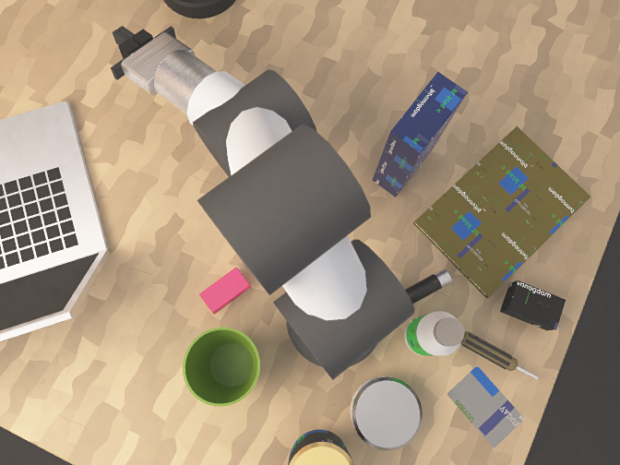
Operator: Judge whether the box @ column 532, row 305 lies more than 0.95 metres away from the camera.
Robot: No.
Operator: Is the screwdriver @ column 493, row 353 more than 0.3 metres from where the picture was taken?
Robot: Yes.
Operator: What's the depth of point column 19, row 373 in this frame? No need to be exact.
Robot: 0.71 metres.
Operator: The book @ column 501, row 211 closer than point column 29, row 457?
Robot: Yes.
